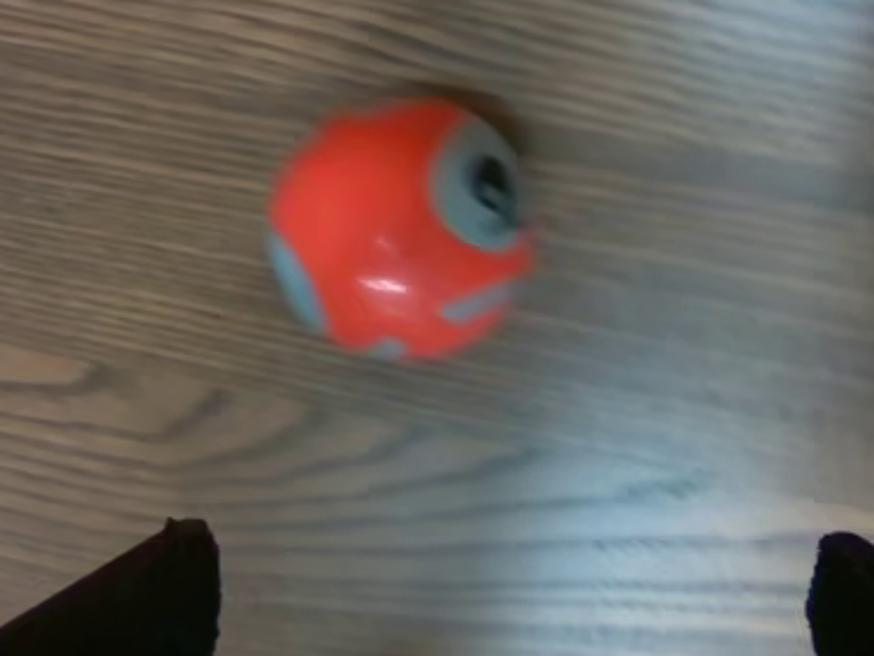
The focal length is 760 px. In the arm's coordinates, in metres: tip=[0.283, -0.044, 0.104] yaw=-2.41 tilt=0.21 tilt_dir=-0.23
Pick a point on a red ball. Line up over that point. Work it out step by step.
Red ball: pixel (402, 239)
Where the gripper would land: (569, 299)
Error right in the image ~ -0.030 m
Error up in the image ~ 0.028 m
Image right, in the arm's axes = (cos(yaw), sin(yaw)) = (cos(-2.41), sin(-2.41)) = (-0.744, -0.668)
Image up, in the arm's axes = (-sin(yaw), cos(yaw)) = (0.668, -0.744)
Move = error right * image right + error up * image up = -0.030 * (-0.744, -0.668) + 0.028 * (0.668, -0.744) = (0.041, -0.001) m
New position = tip + move = (0.283, -0.044) + (0.041, -0.001) = (0.324, -0.045) m
Length of the move = sqrt(0.041**2 + (-0.001)**2) = 0.041 m
Already lined up (within 0.02 m)? 0.041 >= 0.02, so no
